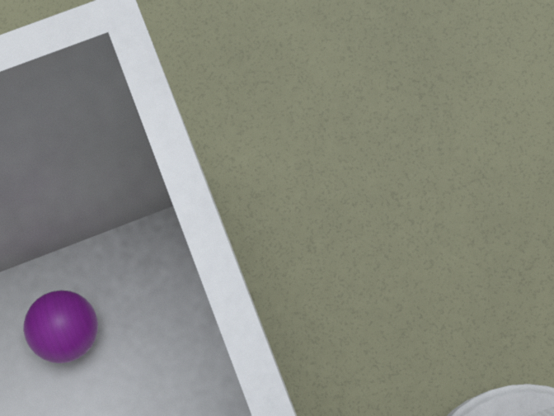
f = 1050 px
> What distance separates the ball @ <60, 326> from the camera? Reply in plain English.
19.3 inches, roughly.
> Point <17, 305> is it farther from camera than point <138, 68>? Yes or no?
Yes.
> Estimate depth: point <424, 392>. Reply in plain English.
I'd estimate 20.2 inches.
> What depth does the camera see point <34, 304> at? Reply in plain English.
I'd say 19.7 inches.
> Report the depth value at point <91, 209>. Reply in plain English.
Roughly 19.3 inches.
